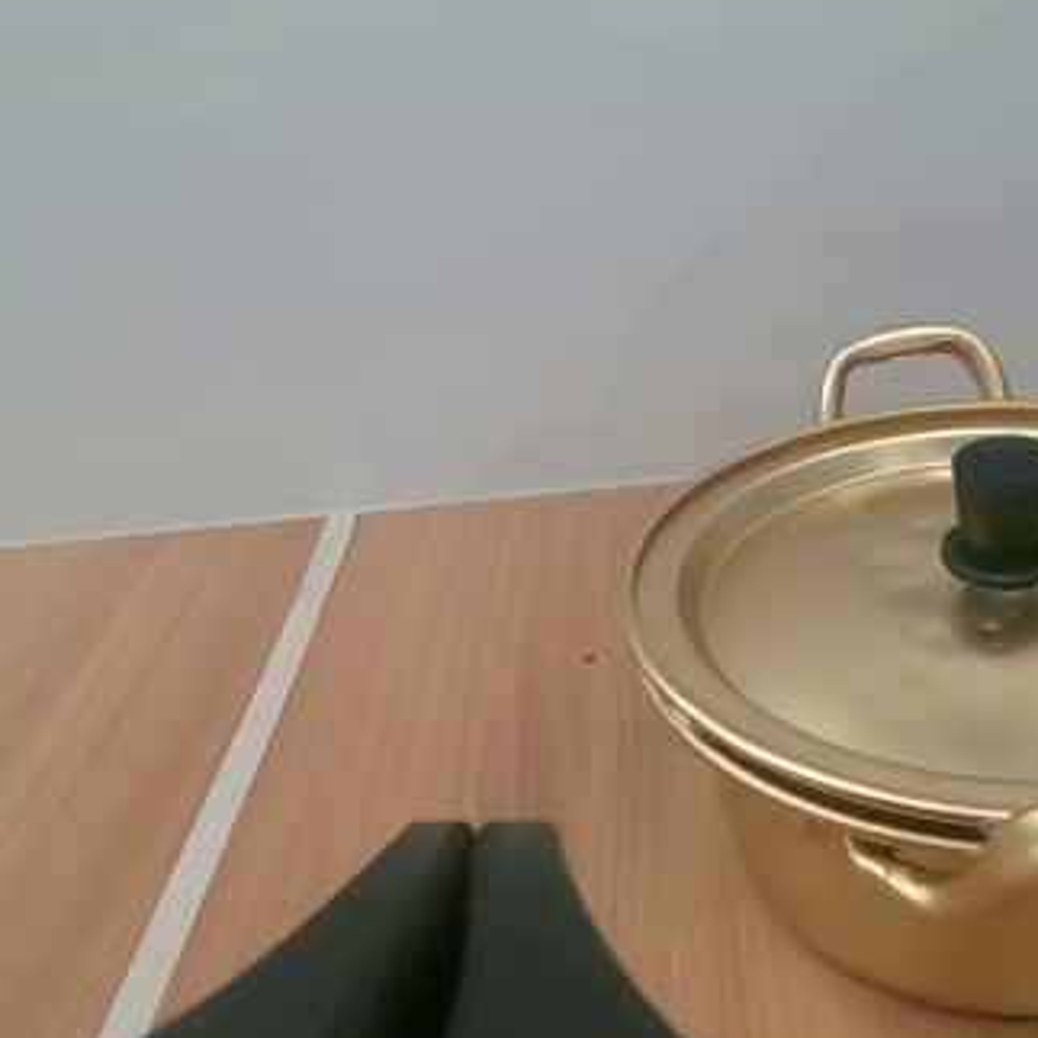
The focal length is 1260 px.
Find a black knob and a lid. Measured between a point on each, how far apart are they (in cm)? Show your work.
Black knob: at (1010, 547), depth ≈ 26.9 cm
Lid: at (946, 628), depth ≈ 26.3 cm
Difference across the image ≈ 2.3 cm
Depth difference = 26.9 - 26.3 = 0.6 cm
Distance = √(difference across the image² + depth difference²) = √(2.3² + 0.6²) = 2.4 cm
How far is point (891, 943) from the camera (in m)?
0.25
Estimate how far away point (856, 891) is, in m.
0.25
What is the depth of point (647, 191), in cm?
44.1
